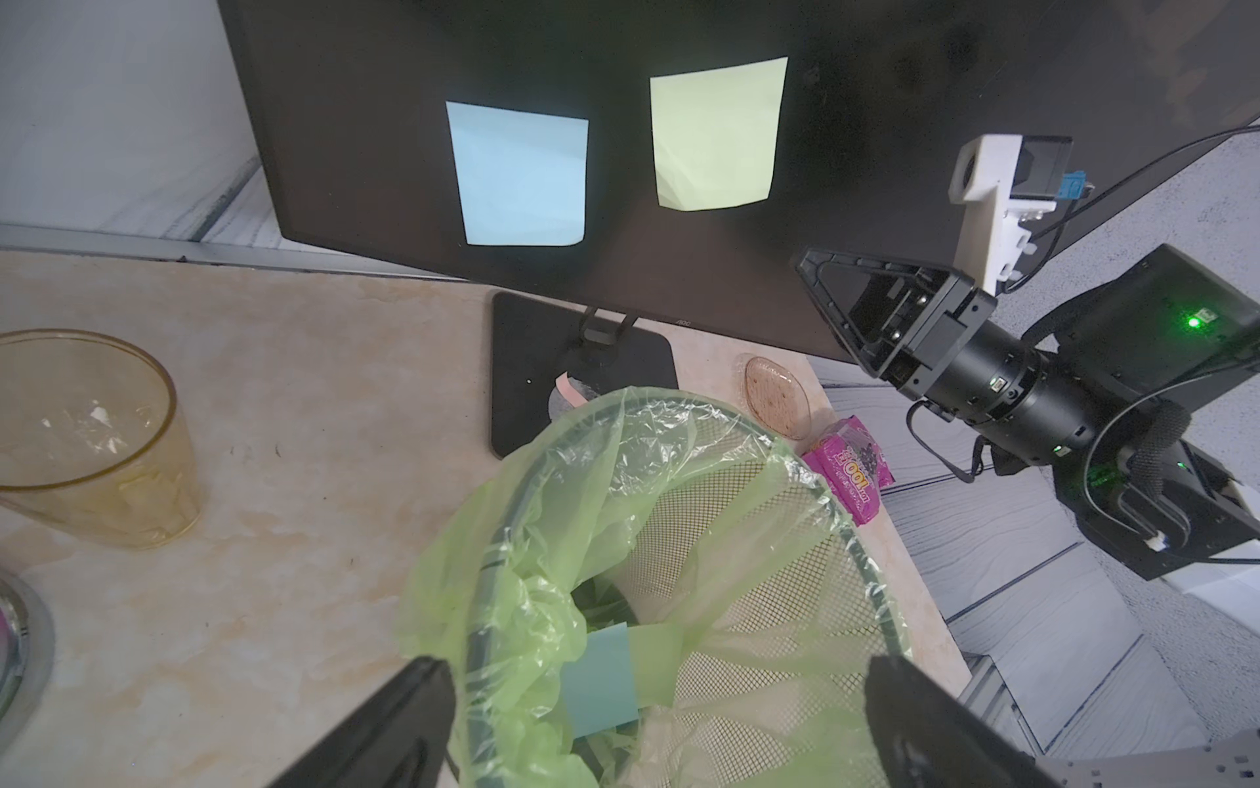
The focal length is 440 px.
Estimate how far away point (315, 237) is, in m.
0.285
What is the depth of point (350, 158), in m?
0.247
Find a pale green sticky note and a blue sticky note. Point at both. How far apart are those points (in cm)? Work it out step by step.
Pale green sticky note: pixel (715, 110), depth ≈ 24.9 cm
Blue sticky note: pixel (518, 152), depth ≈ 25.6 cm
Offset across the image ≈ 11.5 cm
Depth offset = 25.6 − 24.9 = 0.7 cm
Straight-line distance = √(offset across the image² + depth offset²) = √(11.5² + 0.7²) = 11.5 cm
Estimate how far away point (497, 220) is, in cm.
28.9
